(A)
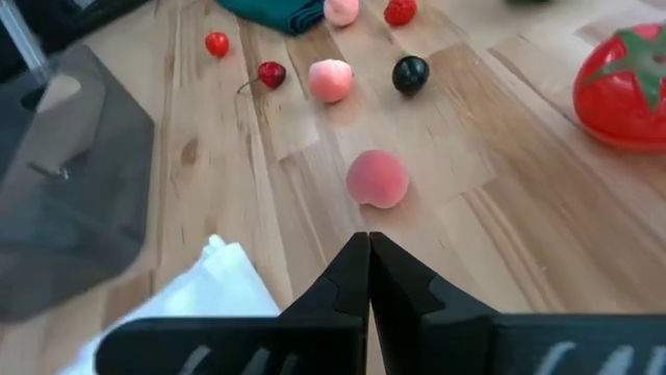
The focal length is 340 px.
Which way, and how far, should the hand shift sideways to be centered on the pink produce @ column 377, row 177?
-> right 0.9 centimetres
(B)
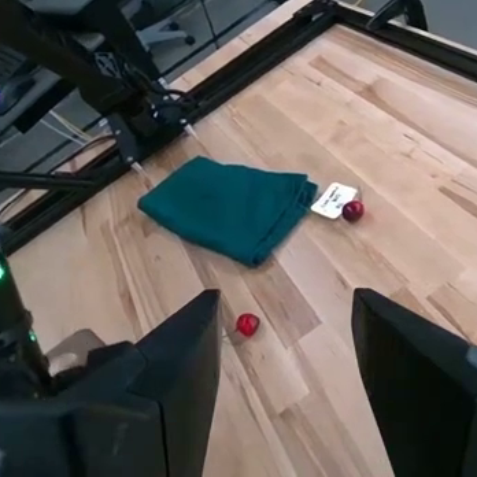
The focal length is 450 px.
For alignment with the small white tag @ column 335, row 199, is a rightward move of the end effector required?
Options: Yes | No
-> Yes
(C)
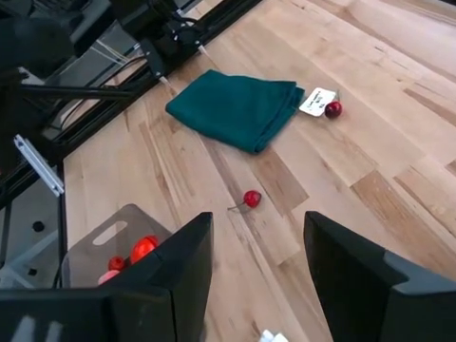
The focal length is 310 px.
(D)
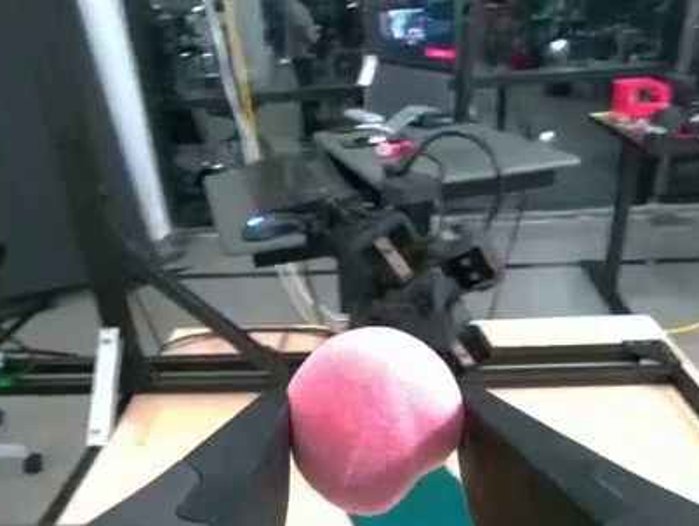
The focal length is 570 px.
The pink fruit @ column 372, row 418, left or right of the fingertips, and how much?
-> left 0.3 centimetres
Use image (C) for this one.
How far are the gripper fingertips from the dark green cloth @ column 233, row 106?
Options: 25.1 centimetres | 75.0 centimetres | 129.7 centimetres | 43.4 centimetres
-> 43.4 centimetres
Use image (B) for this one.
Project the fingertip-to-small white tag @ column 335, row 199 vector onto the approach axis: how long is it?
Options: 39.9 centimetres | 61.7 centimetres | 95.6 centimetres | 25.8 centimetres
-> 39.9 centimetres
